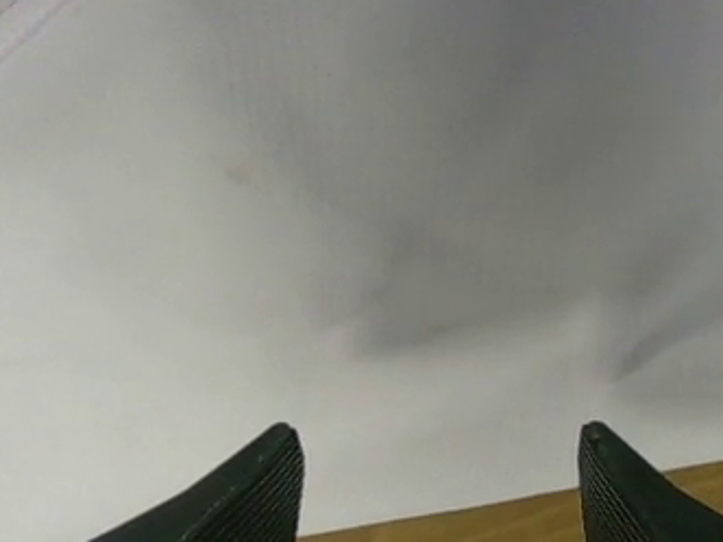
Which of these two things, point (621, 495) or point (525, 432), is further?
point (525, 432)

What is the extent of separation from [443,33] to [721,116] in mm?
40

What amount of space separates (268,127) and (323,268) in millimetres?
30

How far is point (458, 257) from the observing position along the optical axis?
0.143 m

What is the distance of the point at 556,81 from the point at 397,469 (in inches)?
4.23

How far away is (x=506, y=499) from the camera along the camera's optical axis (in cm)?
19.5

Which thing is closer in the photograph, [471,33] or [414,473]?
[471,33]

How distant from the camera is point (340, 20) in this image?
0.117 metres

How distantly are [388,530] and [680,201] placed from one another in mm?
127

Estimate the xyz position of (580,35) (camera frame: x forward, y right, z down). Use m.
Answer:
(0.110, 0.028, -0.031)

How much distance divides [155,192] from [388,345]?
50 mm

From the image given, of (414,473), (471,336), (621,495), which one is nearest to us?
(621,495)

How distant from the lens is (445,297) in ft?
0.494

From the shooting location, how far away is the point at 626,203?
12.8 centimetres

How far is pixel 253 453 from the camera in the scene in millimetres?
131

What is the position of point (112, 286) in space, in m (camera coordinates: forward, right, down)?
(0.167, -0.046, 0.003)

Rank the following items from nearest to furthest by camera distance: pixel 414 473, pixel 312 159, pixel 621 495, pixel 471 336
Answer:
pixel 621 495 < pixel 312 159 < pixel 471 336 < pixel 414 473

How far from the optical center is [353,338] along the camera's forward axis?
16.4 cm

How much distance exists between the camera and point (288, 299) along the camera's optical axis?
16.0 cm

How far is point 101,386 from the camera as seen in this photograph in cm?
19.2

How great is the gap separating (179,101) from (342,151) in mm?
25

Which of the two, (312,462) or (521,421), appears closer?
(521,421)

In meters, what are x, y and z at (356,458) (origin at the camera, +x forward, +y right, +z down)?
(0.193, -0.001, 0.043)
